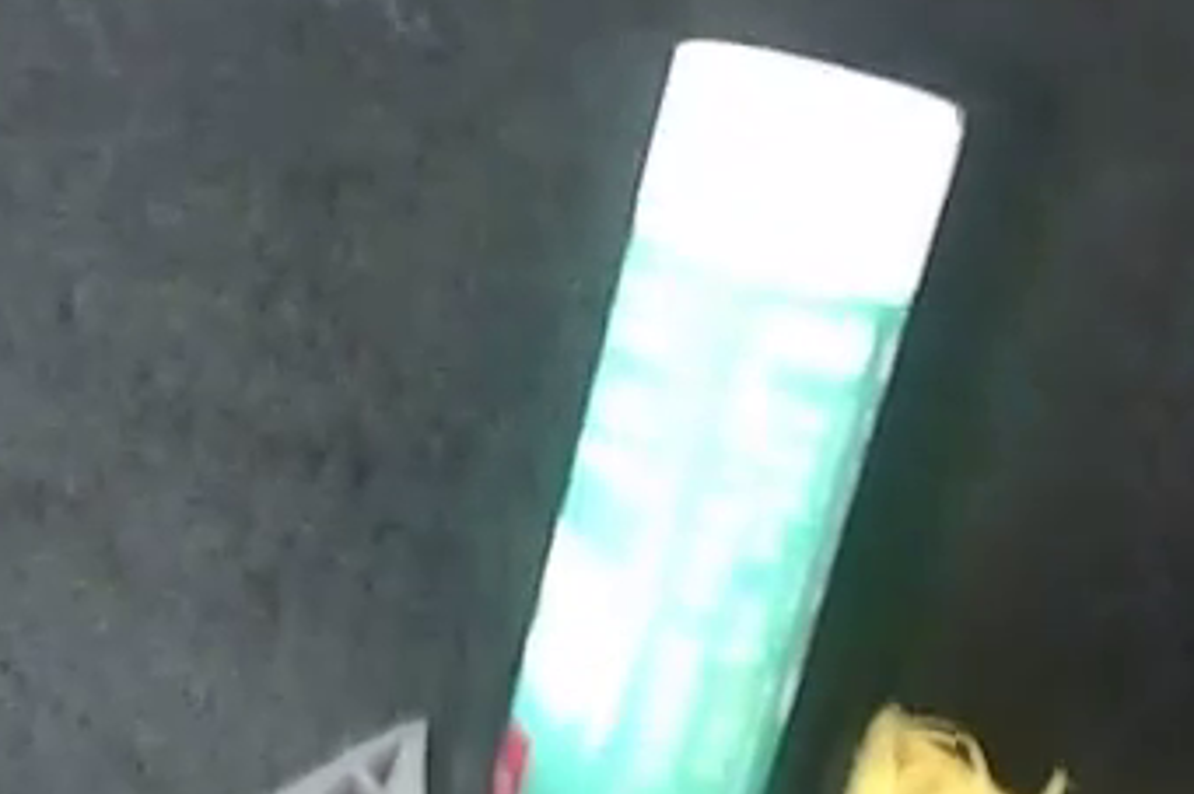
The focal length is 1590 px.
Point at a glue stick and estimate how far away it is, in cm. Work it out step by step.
Location: (726, 515)
Edges: (538, 596), (802, 668)
Apparent size = √((802 − 538)² + (668 − 596)²) = 274 px
Physical size ≈ 2.2 cm
Depth = focal length × physical size / apparent size = 1590 × 2.2 / 274 = 12.8 cm
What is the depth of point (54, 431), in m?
0.156
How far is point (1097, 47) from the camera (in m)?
0.122
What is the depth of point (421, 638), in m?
0.149
